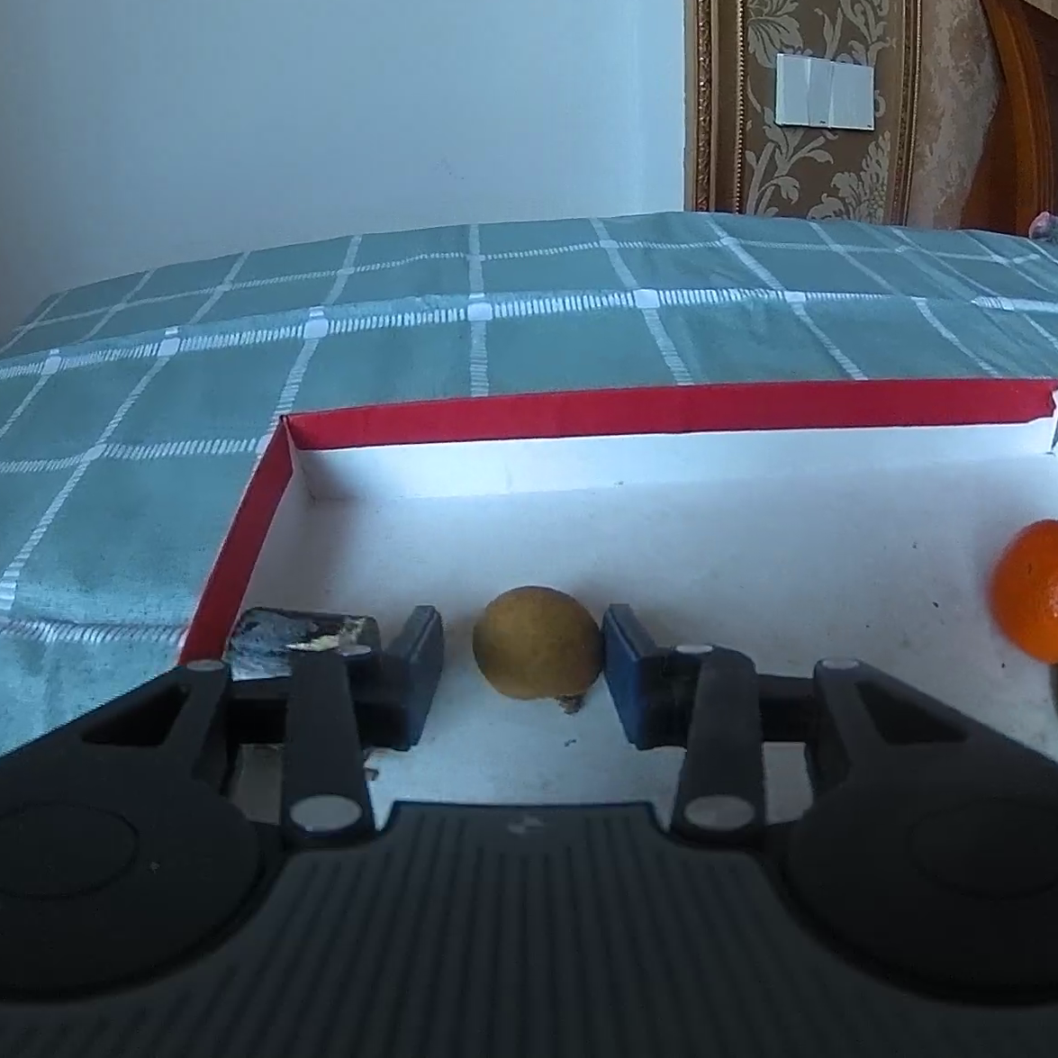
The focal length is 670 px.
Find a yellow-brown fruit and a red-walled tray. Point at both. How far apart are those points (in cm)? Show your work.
Yellow-brown fruit: at (536, 642), depth ~ 14.6 cm
Red-walled tray: at (686, 409), depth ~ 21.7 cm
Difference across the image ~ 7.6 cm
Depth difference = 21.7 - 14.6 = 7.1 cm
Total distance = sqrt(difference across the image**2 + depth difference**2) = sqrt(7.6**2 + 7.1**2) = 10.4 cm
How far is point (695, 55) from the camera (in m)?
0.603
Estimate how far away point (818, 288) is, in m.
0.381
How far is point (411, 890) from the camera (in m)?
0.049
